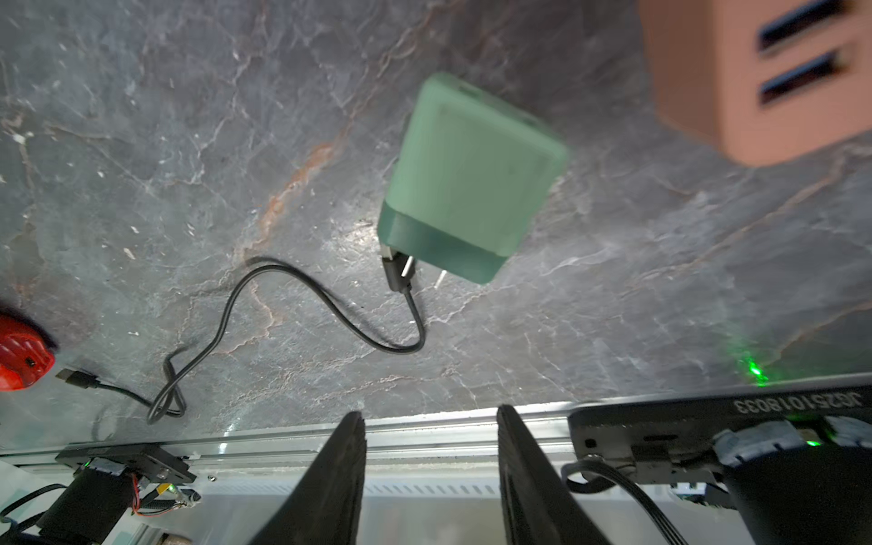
Gripper needs to face the orange power strip @ 755,71. What's the shift across and up/down?
6.1 cm right, 9.2 cm up.
If we only count the gripper's forward direction, how far is the loose plug @ 75,378 from the fingertips?
10.9 cm.
move needed by the fingertips to reach the green charger @ 466,180, gripper frame
0.9 cm right, 7.0 cm up, 1.8 cm forward.
Left/right offset of the loose plug @ 75,378 with respect to the end effector?
27.4 cm left.
I'd like the distance from the camera to the orange power strip @ 755,71.
5.7 cm.
